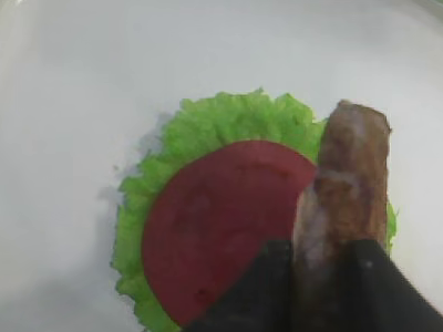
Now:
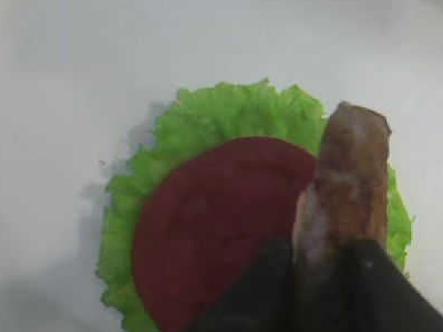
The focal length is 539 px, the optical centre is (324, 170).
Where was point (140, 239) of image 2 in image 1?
[149, 233]
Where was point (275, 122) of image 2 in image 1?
[269, 127]
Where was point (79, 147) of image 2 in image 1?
[95, 154]
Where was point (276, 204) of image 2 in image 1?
[271, 201]
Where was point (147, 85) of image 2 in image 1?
[155, 97]
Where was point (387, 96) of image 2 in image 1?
[373, 103]
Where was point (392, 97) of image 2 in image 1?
[379, 104]
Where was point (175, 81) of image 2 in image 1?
[180, 92]
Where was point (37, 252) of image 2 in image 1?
[58, 248]
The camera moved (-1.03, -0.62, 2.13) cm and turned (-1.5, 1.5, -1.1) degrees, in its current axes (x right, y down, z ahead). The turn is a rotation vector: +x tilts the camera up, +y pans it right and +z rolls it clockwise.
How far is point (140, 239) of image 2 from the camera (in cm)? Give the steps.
Match in image 1: (149, 233)
Lens distortion: small
Corrected for the turn = (149, 233) rotated by (1.5, -1.5, 1.1) degrees = (133, 216)
Disparity in y = 216 − 239 = -23 px
Pixels from centre = 216 − 170 = 46 px
Depth = (focal length × move down − pixels from centre × move ahead) ÷ disparity = (539 × (-0.62) − 46 × 2.13) ÷ (-23) = (-334.18 − 97.98) ÷ (-23) = -432.16 ÷ (-23) = 18.8 cm
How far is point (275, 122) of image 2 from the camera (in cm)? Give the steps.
Match in image 1: (269, 127)
Lens distortion: small
Corrected for the turn = (269, 127) rotated by (1.5, -1.5, 1.1) degrees = (256, 111)
Disparity in x = 256 − 275 = -19 px
Pixels from centre = 256 − 324 = -68 px
Depth = (focal length × move right − pixels from centre × move ahead) ÷ disparity = (539 × (-1.03) − (-68) × 2.13) ÷ (-19) = (-555.17 − (-144.84)) ÷ (-19) = -410.33 ÷ (-19) = 21.6 cm
